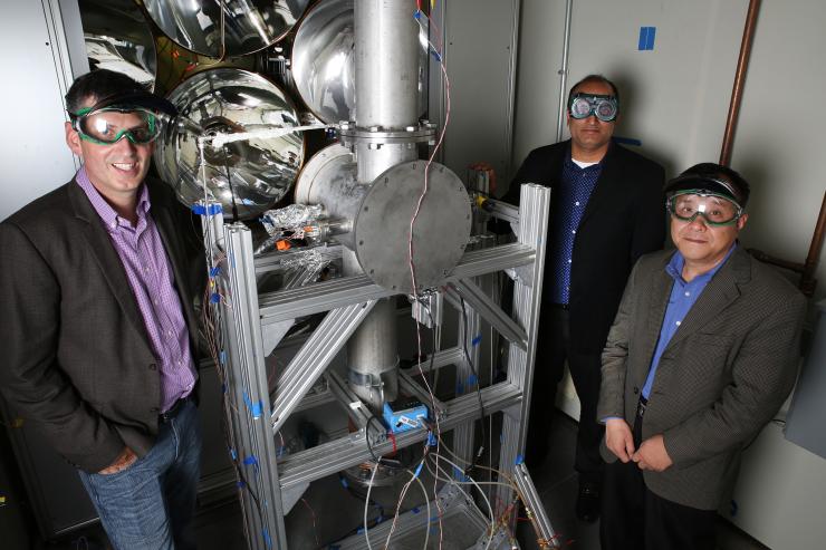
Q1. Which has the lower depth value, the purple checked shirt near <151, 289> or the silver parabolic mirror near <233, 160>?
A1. the purple checked shirt

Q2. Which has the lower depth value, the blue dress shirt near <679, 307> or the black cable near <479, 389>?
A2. the blue dress shirt

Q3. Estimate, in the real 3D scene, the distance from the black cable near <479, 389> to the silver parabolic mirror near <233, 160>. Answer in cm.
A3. 102.2 centimeters

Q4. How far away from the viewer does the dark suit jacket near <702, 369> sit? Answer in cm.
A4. 177.4 centimeters

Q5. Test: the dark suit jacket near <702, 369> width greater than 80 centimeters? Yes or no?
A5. no

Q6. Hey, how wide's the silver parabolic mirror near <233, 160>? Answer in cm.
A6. 46.2 centimeters

